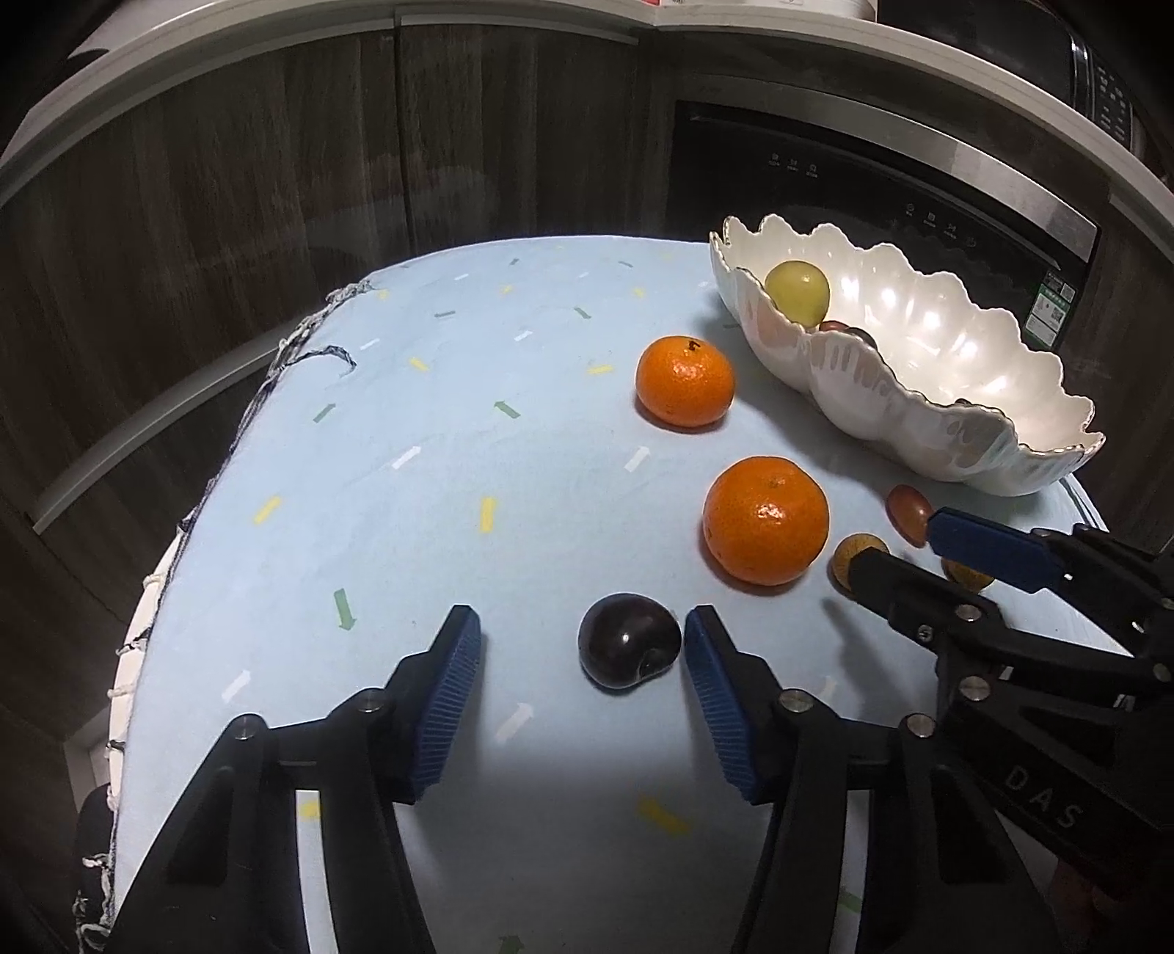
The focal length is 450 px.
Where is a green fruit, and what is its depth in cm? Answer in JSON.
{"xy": [797, 286], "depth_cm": 24.0}
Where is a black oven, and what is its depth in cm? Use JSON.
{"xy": [808, 157], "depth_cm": 38.4}
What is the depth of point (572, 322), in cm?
26.7
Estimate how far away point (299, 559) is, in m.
0.144
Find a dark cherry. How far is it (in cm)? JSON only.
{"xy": [629, 637], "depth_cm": 11.3}
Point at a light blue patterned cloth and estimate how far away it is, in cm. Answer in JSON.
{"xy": [483, 461], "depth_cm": 18.2}
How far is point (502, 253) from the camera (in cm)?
36.1
